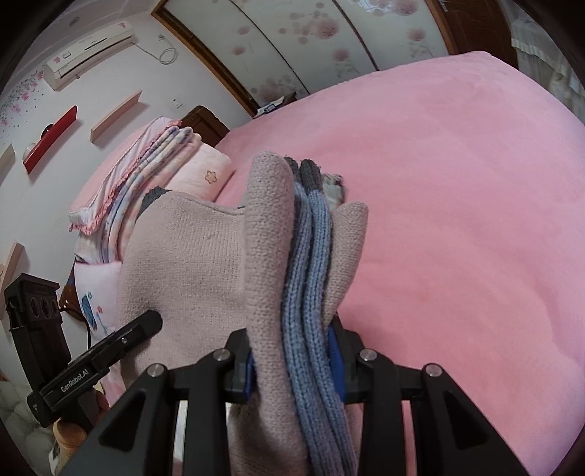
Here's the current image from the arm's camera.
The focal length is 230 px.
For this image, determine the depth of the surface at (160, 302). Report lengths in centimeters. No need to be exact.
14cm
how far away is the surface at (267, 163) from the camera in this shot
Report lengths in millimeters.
94mm
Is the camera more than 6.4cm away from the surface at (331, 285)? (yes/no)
yes
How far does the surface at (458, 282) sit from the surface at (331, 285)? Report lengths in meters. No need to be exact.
0.26m
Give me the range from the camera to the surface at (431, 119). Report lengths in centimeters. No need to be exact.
46cm
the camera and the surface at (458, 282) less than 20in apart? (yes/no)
yes
